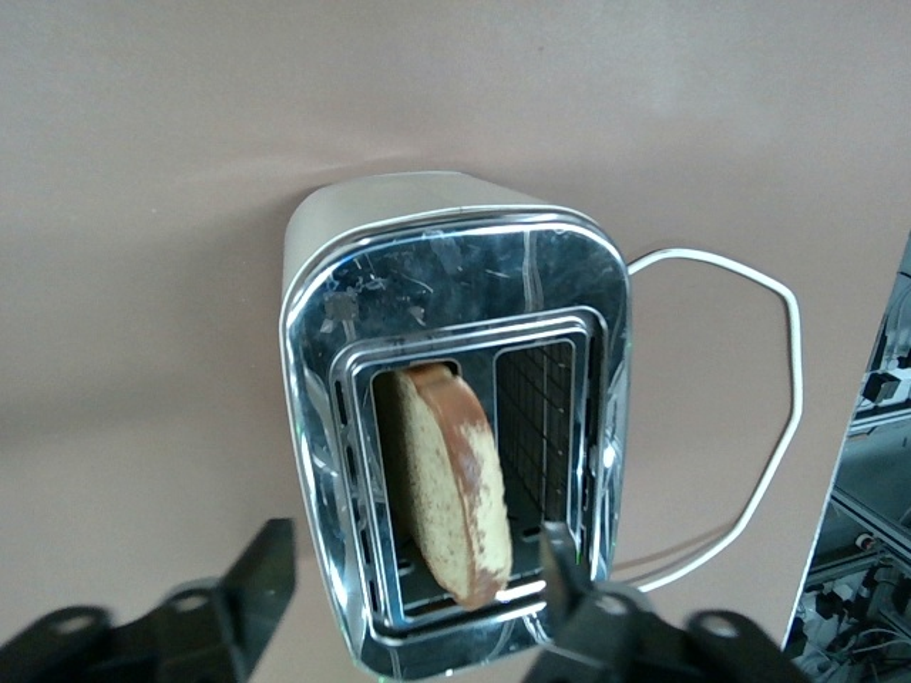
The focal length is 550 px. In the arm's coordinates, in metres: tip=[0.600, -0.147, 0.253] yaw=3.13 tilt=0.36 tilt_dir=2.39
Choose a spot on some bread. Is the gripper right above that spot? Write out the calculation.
Bread: at (453, 485)
Where the gripper would land: (383, 426)
Offset right in the image: about 0.022 m
Offset up in the image: about -0.015 m
Image right, in the arm's axes = (cos(yaw), sin(yaw)) = (cos(3.13), sin(3.13)) = (-1.000, 0.012)
Image up, in the arm's axes = (-sin(yaw), cos(yaw)) = (-0.012, -1.000)
Move = offset right * image right + offset up * image up = 0.022 * (-1.000, 0.012) + (-0.015) * (-0.012, -1.000) = (-0.022, 0.015) m
Target = tip + move = (0.600, -0.147) + (-0.022, 0.015) = (0.578, -0.132) m
Distance to move = sqrt((-0.022)^2 + 0.015^2) = 0.027 m
Lined up (within 0.02 m)? 0.027 >= 0.02, so no
